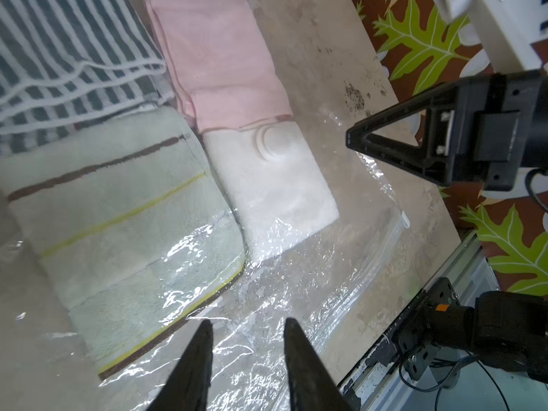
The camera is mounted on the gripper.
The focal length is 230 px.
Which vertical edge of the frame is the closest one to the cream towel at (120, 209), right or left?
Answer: left
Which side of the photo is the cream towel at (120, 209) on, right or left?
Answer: left
